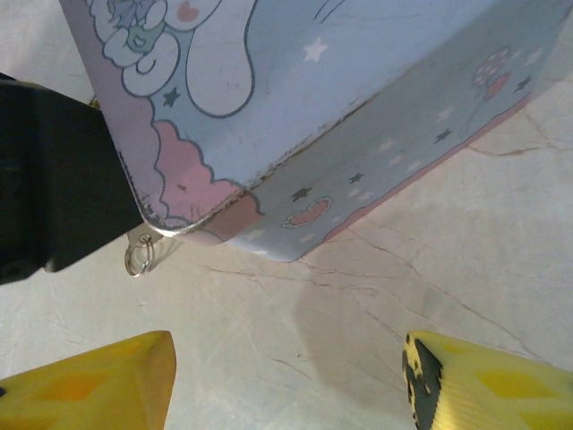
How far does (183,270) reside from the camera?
0.558 feet

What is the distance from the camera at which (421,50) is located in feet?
0.236

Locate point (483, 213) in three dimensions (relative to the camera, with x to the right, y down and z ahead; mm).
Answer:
(73, -1, 127)

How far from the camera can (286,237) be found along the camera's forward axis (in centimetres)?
11.8

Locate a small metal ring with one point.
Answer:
[139,257]

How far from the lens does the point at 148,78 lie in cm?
10.1

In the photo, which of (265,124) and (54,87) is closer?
(265,124)

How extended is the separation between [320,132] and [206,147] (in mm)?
29

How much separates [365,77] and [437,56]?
16 millimetres

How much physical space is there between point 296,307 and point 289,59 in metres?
0.097

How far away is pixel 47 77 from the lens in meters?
0.259

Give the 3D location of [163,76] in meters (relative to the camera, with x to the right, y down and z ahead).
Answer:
(-0.034, -0.039, 0.099)

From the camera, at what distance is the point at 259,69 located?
0.283ft

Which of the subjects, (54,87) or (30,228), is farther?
(54,87)

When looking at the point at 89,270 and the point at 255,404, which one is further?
the point at 89,270

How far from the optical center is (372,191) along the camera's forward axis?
12.3 cm

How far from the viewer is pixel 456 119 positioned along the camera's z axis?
107mm
